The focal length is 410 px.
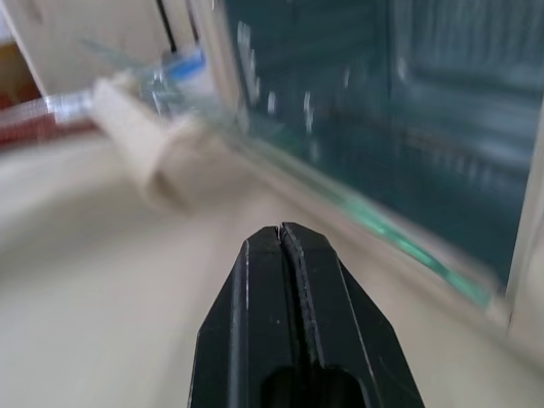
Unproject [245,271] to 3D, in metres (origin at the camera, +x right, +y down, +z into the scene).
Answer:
(-0.005, 0.012, 0.074)

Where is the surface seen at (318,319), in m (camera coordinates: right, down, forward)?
(0.007, 0.018, 0.063)

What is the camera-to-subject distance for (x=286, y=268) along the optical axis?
2.96 inches

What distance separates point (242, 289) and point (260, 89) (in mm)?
318

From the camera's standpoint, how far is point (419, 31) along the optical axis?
35.1 centimetres

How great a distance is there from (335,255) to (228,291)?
2.1 cm

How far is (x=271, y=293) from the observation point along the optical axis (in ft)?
0.22

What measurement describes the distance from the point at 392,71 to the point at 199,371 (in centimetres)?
36.1

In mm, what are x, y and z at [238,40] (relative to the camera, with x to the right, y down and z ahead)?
(-28, -137, 336)

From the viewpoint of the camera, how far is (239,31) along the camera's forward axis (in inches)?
13.10

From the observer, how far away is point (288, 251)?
80 millimetres

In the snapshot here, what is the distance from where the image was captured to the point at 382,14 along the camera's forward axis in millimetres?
360

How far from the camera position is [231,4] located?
321 millimetres

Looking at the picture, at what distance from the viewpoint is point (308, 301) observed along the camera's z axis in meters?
0.07

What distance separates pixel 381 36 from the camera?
366mm
